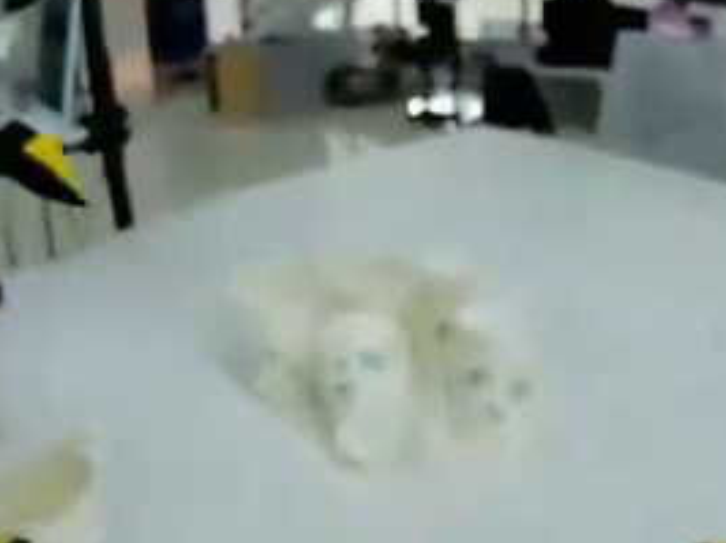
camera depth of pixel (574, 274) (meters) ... 0.60
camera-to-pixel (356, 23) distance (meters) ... 5.30
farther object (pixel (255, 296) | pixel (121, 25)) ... pixel (121, 25)
